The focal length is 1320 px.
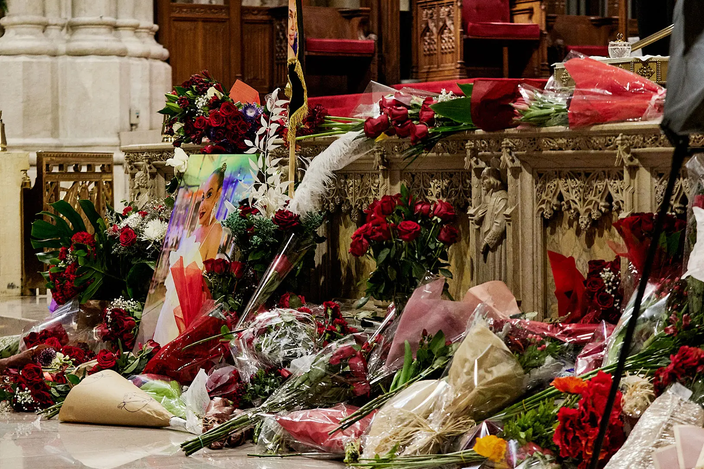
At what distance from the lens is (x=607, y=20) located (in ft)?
37.5

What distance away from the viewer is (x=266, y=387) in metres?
4.69

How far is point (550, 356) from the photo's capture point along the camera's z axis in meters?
4.01

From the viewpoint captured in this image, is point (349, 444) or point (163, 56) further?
point (163, 56)

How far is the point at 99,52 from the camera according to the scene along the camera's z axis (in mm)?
9199

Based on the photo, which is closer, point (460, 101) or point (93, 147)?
point (460, 101)

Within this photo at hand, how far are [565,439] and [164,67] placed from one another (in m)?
6.79

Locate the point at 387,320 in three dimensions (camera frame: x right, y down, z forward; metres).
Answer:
(0.13, 0.30, 4.63)

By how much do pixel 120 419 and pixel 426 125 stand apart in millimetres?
1587

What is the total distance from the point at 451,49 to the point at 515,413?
6994 mm

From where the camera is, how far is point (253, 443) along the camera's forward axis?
4.48 m

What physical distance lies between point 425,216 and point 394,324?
493 millimetres

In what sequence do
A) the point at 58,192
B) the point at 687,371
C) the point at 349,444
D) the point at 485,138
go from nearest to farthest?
the point at 687,371 < the point at 349,444 < the point at 485,138 < the point at 58,192

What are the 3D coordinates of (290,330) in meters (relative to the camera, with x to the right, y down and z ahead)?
(-0.22, 0.35, 4.80)

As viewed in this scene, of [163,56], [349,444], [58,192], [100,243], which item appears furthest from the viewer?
[163,56]

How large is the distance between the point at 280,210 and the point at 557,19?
21.3 feet

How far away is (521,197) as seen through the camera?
4668 millimetres

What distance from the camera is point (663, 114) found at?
2950 millimetres

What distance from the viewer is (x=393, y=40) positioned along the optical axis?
11094mm

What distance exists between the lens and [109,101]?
9239 mm

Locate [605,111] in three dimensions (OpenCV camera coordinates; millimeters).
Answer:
(835, -406, 4317)

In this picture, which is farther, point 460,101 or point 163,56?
point 163,56

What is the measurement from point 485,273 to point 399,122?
67cm
